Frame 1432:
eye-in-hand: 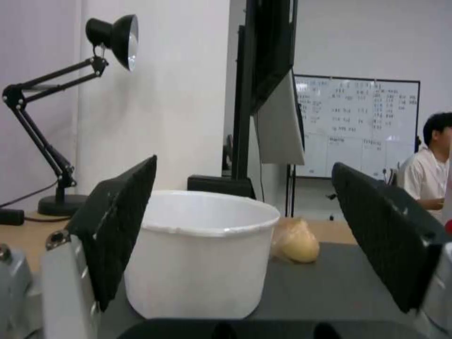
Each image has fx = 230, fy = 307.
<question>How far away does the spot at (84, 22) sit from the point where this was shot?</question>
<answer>around 0.83 m</answer>
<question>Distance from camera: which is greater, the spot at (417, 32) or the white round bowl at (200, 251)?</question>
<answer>the spot at (417, 32)</answer>
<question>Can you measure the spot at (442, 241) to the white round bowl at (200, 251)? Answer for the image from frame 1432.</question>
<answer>around 0.19 m</answer>
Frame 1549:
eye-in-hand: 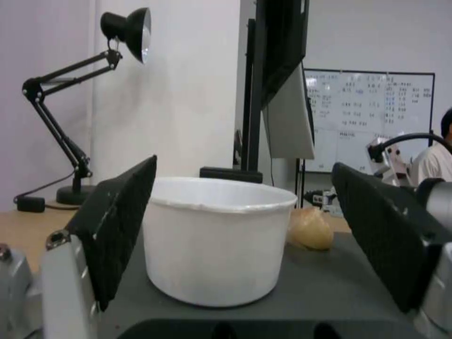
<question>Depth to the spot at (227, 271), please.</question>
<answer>around 0.25 m</answer>
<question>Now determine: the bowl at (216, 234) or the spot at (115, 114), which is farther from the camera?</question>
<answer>the spot at (115, 114)</answer>
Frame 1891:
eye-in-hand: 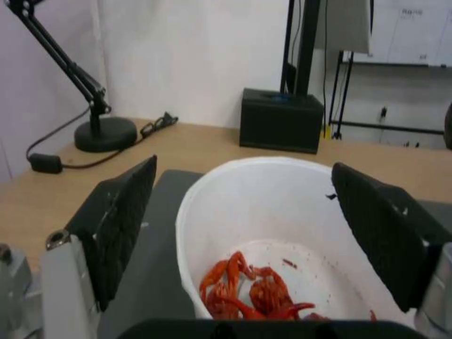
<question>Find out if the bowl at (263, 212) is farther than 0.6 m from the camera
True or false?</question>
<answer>false</answer>
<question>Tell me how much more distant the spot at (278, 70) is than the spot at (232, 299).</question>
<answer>around 0.44 m</answer>
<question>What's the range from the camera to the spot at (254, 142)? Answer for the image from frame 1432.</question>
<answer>around 2.96 m</answer>
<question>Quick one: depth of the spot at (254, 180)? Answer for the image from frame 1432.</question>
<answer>around 2.98 m</answer>
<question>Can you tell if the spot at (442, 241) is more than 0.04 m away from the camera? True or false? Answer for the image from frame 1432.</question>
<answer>true</answer>
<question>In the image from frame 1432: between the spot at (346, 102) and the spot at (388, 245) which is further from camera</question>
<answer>the spot at (346, 102)</answer>
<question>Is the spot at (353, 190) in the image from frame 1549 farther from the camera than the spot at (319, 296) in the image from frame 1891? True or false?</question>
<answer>false</answer>
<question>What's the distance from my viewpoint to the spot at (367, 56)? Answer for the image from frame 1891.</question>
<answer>around 2.38 m</answer>
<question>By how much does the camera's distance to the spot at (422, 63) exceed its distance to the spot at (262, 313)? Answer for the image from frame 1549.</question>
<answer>around 2.54 m</answer>
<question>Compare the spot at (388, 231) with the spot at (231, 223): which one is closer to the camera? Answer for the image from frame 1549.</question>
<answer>the spot at (388, 231)</answer>
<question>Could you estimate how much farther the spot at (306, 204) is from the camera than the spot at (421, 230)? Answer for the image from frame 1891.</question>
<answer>around 0.23 m</answer>
